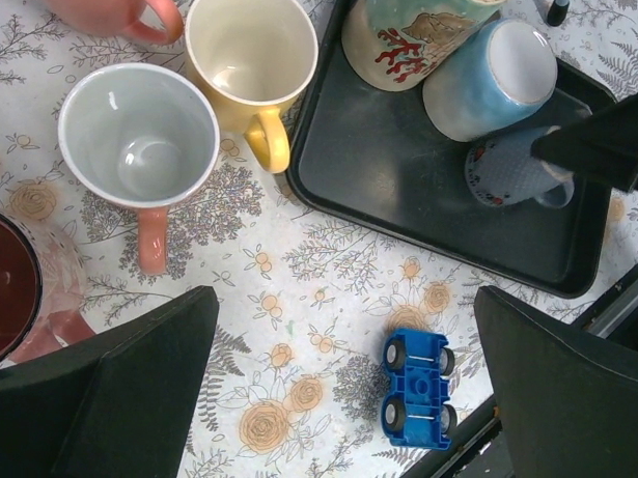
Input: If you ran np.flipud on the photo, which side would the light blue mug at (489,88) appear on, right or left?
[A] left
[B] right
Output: B
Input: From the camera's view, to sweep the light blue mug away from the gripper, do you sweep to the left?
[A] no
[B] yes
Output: A
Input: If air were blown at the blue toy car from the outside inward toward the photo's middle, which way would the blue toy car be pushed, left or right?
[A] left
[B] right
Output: A
